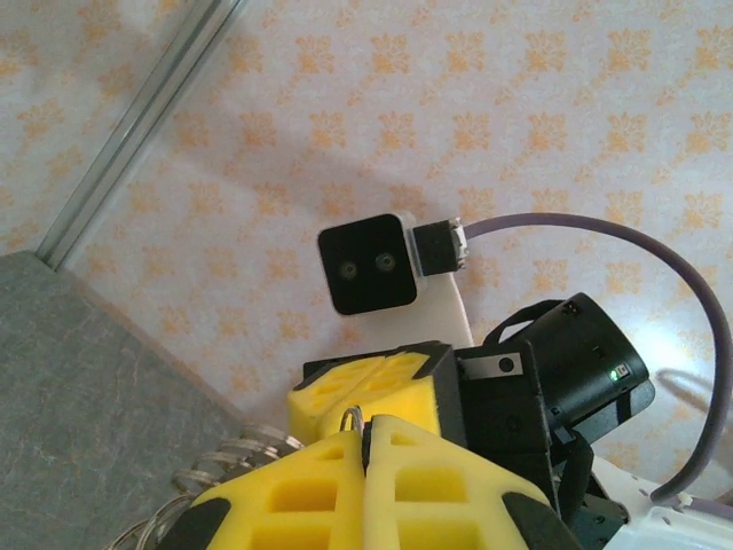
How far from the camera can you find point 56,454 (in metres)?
0.455

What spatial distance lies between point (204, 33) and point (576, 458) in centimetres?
59.8

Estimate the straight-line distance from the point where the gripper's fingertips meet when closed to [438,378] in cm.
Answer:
4.7

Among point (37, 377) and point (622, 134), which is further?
point (622, 134)

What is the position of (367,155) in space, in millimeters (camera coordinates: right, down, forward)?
(8, -161, 599)

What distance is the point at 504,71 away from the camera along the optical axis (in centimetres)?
55.4

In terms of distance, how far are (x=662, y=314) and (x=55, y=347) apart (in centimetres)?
79.0

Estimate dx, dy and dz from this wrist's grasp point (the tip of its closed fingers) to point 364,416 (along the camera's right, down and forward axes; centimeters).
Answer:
(0.0, 0.2, 2.3)

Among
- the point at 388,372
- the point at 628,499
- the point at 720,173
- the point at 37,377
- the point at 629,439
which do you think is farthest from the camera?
the point at 629,439

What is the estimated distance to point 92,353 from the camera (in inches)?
22.75

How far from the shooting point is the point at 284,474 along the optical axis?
71 mm

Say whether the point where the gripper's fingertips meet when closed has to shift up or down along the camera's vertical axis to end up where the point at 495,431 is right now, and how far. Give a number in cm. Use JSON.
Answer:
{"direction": "down", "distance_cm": 2.7}

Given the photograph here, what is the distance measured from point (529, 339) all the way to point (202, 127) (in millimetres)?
532

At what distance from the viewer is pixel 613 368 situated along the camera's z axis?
22.7 cm

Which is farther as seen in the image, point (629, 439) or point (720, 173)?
point (629, 439)

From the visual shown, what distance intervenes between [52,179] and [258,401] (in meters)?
0.423

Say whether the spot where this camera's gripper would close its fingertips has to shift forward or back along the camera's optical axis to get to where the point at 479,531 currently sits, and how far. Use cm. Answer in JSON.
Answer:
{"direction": "back", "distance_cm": 3.6}

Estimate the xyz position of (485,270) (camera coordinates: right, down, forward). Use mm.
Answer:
(172, -7, 623)

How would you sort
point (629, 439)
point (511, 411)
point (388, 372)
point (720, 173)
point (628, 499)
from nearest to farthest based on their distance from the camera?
point (388, 372) → point (511, 411) → point (628, 499) → point (720, 173) → point (629, 439)

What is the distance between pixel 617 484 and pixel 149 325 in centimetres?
65.0

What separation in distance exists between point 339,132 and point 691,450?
68.7 centimetres

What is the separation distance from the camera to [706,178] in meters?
0.558

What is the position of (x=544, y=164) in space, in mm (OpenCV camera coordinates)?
(236, -144, 577)

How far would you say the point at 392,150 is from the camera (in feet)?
1.950

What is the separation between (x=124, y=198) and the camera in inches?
25.59

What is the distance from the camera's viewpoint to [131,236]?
666 millimetres

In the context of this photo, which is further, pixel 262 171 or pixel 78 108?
pixel 262 171
